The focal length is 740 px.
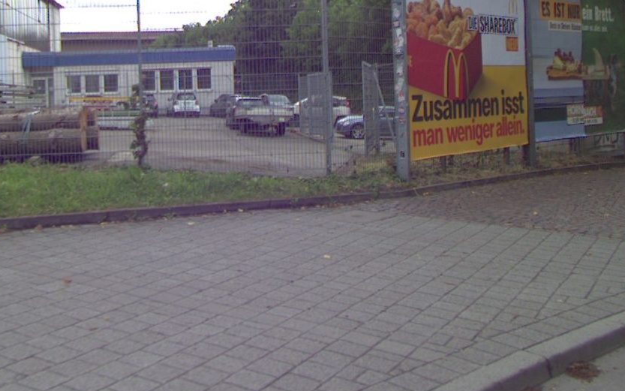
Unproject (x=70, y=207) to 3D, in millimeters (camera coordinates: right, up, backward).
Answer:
(-2459, -136, -7404)

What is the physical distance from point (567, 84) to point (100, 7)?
8685mm

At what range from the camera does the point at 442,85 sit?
10911 millimetres

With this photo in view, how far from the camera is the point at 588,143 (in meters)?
15.8

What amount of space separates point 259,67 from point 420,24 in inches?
2375

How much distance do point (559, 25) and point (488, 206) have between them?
18.7ft

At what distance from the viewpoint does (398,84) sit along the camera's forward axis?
10294mm

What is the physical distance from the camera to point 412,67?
10.3 metres

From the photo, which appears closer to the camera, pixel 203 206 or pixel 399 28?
pixel 203 206

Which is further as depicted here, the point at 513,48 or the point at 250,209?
the point at 513,48

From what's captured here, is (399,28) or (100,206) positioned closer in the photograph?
(100,206)

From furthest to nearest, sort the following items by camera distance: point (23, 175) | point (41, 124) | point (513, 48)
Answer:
1. point (513, 48)
2. point (41, 124)
3. point (23, 175)

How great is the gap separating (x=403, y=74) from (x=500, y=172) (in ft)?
8.71

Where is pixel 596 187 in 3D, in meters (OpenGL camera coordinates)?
(3.88, 0.17, -11.31)

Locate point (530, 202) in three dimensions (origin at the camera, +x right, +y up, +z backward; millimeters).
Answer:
(2596, -43, -9785)

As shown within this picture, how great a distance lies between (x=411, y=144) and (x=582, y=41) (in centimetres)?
559

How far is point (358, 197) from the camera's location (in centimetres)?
949

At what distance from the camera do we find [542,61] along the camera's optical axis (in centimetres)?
1328

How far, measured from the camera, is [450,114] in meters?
11.1

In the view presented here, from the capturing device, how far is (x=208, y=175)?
357 inches

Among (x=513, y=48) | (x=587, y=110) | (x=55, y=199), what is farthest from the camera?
(x=587, y=110)

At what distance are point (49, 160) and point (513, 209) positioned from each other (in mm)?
5561

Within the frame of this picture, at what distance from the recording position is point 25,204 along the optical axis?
7.29 metres
